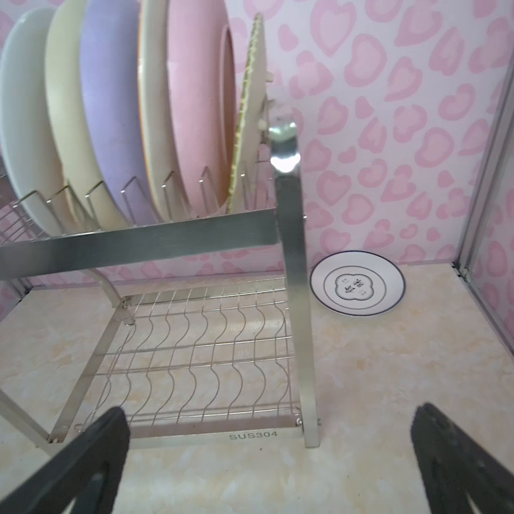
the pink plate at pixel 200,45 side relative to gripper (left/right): left
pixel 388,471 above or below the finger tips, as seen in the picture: below
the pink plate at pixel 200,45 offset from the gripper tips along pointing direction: 169 millimetres
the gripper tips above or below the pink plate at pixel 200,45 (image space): below
